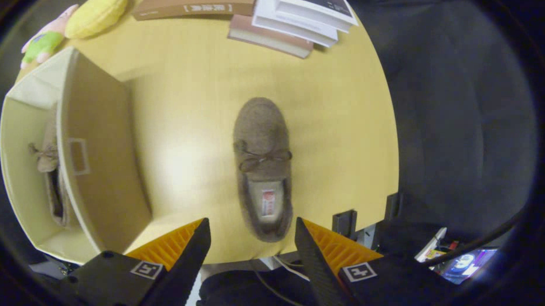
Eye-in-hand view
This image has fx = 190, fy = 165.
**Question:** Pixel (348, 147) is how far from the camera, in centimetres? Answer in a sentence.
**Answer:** From where the picture was taken, pixel (348, 147) is about 36.9cm away.

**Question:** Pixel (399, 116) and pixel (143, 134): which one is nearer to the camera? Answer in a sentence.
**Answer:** For pixel (399, 116) versus pixel (143, 134), closer to the camera is pixel (143, 134).

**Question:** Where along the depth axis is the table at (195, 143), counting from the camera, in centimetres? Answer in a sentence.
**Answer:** The distance from the camera to the table at (195, 143) is 29.0cm.

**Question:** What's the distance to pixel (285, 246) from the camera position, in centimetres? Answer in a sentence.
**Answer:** The distance from the camera to pixel (285, 246) is 32.6cm.

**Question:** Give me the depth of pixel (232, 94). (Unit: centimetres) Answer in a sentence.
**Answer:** The camera sees pixel (232, 94) at a depth of 30.9cm.

